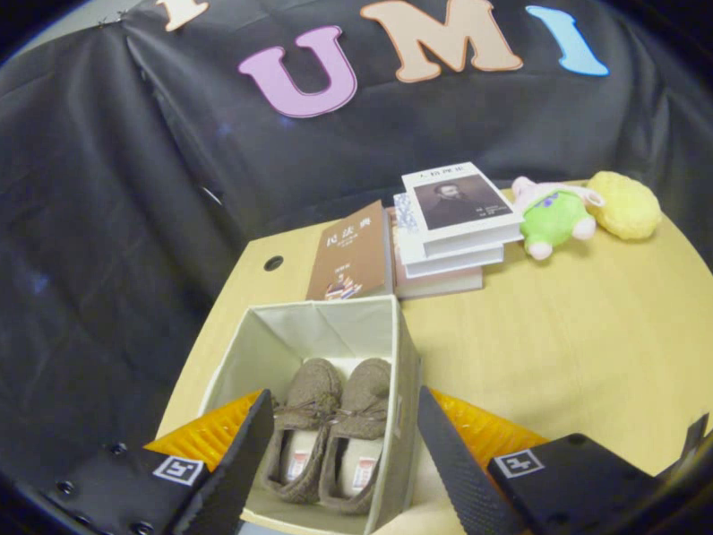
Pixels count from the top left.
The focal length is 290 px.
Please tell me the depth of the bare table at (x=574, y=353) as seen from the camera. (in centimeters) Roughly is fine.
Somewhere near 32 cm.
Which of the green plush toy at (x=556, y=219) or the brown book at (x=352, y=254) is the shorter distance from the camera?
The green plush toy.
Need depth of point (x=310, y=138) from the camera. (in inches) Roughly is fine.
It's about 30 in away.
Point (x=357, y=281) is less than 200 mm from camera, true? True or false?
false
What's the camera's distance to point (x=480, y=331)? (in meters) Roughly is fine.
Somewhere near 0.41 m.
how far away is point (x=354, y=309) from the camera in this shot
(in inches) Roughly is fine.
About 12 in.
